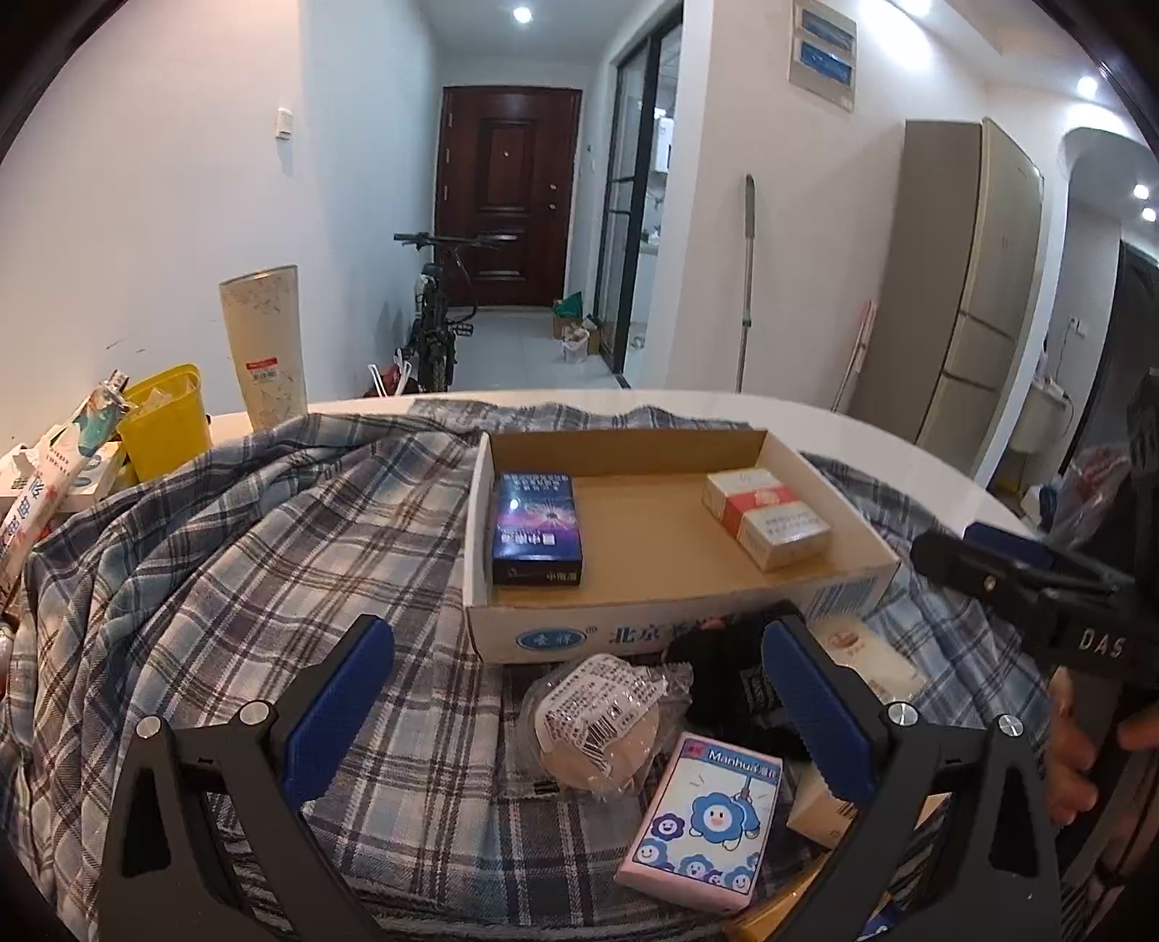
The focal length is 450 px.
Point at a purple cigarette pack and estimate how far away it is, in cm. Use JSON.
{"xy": [537, 527], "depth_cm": 26.5}
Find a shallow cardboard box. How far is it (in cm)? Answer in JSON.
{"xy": [661, 567], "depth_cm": 27.5}
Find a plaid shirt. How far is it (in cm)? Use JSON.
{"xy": [272, 508], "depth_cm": 26.0}
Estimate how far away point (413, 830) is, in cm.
13.4
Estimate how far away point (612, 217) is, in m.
2.512
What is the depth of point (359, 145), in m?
1.287
